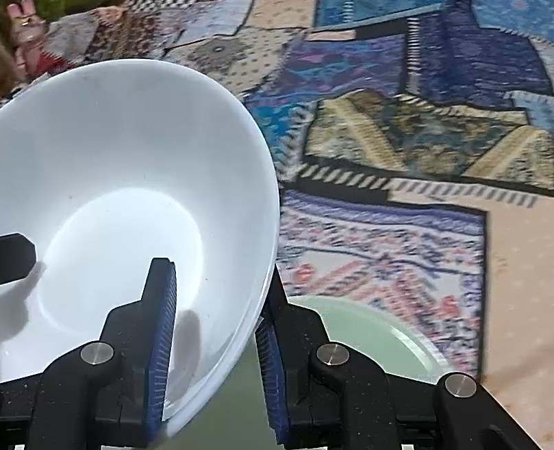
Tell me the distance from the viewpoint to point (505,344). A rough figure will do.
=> roughly 25 centimeters
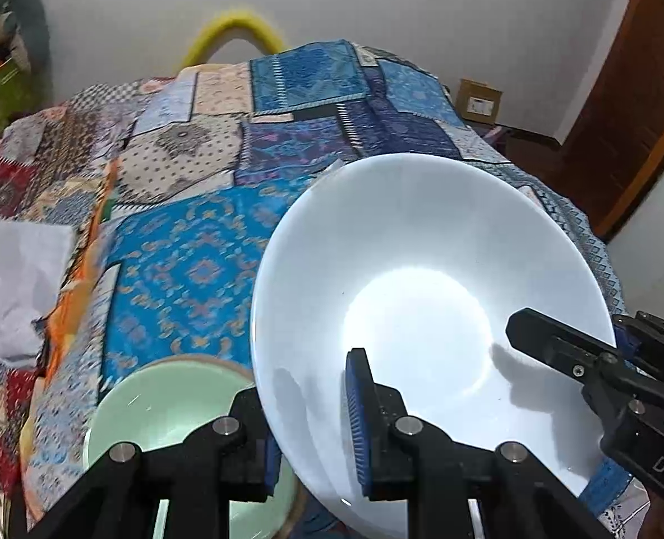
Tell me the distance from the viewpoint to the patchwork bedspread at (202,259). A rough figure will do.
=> roughly 34 centimeters
